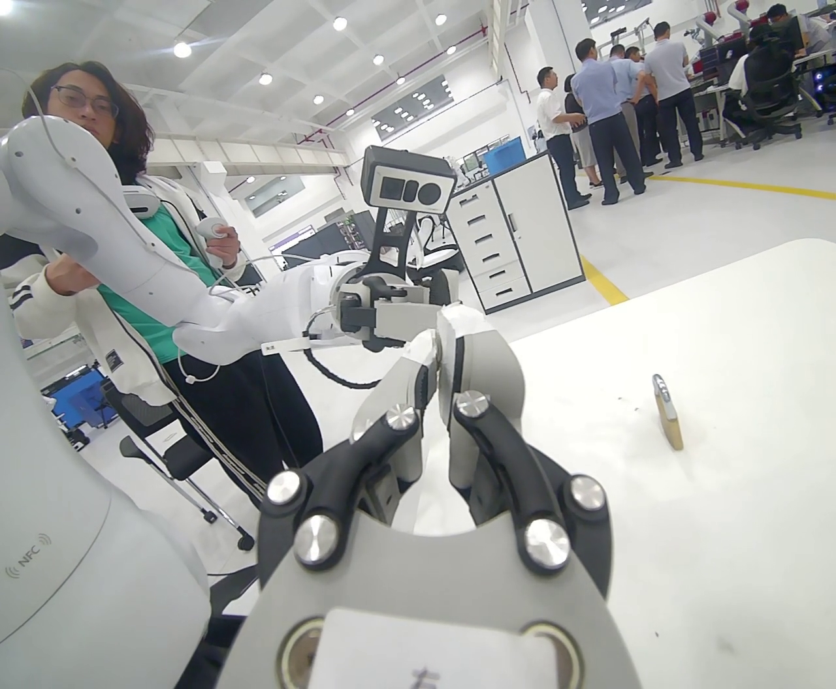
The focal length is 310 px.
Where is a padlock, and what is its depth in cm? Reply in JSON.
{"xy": [668, 411], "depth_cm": 25.9}
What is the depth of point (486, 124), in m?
5.572
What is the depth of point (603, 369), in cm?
39.0
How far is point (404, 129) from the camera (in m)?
5.827
